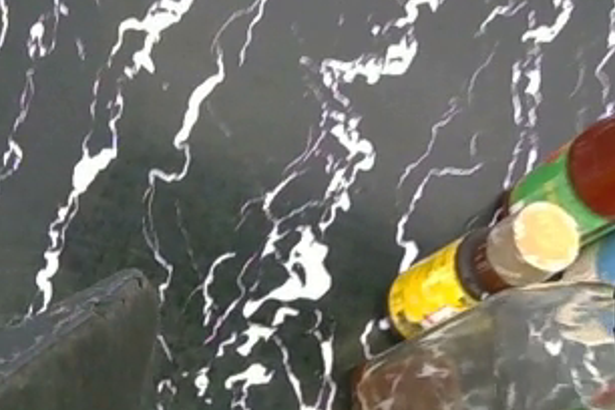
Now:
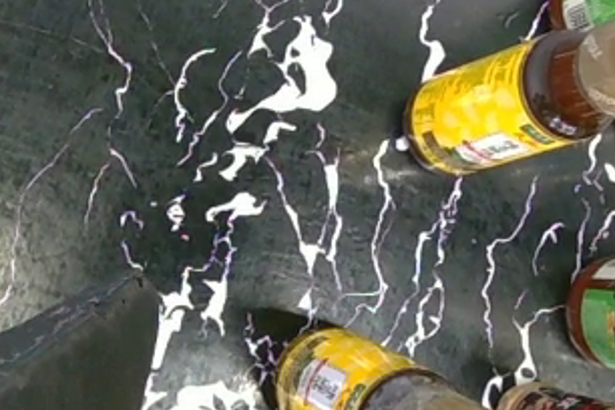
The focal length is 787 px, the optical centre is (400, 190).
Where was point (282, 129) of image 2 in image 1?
[287, 314]
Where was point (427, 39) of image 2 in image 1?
[403, 240]
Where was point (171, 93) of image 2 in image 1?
[201, 287]
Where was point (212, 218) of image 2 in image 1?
[230, 385]
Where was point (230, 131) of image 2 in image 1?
[246, 316]
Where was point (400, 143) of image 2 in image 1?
[383, 323]
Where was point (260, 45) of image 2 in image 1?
[270, 249]
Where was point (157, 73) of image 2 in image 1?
[191, 273]
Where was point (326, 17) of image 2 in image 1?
[322, 226]
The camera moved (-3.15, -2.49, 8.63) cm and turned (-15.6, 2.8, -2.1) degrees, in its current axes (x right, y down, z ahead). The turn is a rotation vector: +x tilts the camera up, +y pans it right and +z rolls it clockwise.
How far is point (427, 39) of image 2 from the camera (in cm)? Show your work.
Same point in image 1: (403, 240)
Lens distortion: small
Without the rotation = (403, 240) rotated by (15.6, -2.8, 2.1) degrees = (366, 23)
Shift in x = 366 - 427 = -61 px
Pixels from centre = 366 - 400 = -34 px
Depth = (focal length * move right - pixels from centre * move ahead) / shift = (787 * (-3.15) - (-34) * 8.63) / (-61) = (-2479.05 - (-293.42)) / (-61) = -2185.63 / (-61) = 35.8 cm
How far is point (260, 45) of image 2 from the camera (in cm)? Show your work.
Same point in image 1: (270, 249)
Lens distortion: small
Without the rotation = (270, 249) rotated by (15.6, -2.8, 2.1) degrees = (229, 26)
Shift in x = 229 - 260 = -31 px
Pixels from centre = 229 - 400 = -171 px
Depth = (focal length * move right - pixels from centre * move ahead) / shift = (787 * (-3.15) - (-171) * 8.63) / (-31) = (-2479.05 - (-1475.73)) / (-31) = -1003.32 / (-31) = 32.4 cm
